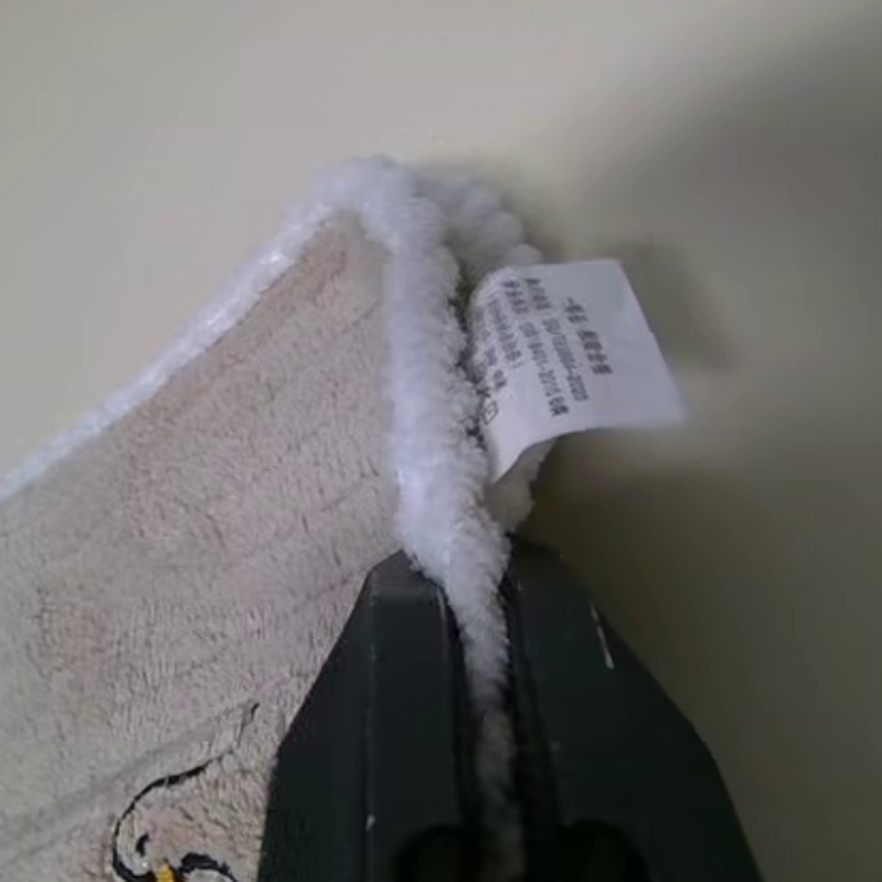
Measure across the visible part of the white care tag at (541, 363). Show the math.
Real span ≈ 1.9 cm
Edges: (479, 386), (649, 325)
Span in pixels = √((649 - 479)² + (386 - 325)²) = 181 px
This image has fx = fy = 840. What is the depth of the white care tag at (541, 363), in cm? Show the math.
Distance from the camera = focal length × real span / span in pixels = 840 × 1.9 / 181 = 8.8 cm
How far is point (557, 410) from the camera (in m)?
0.079
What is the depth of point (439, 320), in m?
0.093
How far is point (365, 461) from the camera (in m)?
0.104
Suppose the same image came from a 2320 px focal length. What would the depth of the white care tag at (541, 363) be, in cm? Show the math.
Distance from the camera = focal length × real span / span in pixels = 2320 × 1.9 / 181 = 24.4 cm
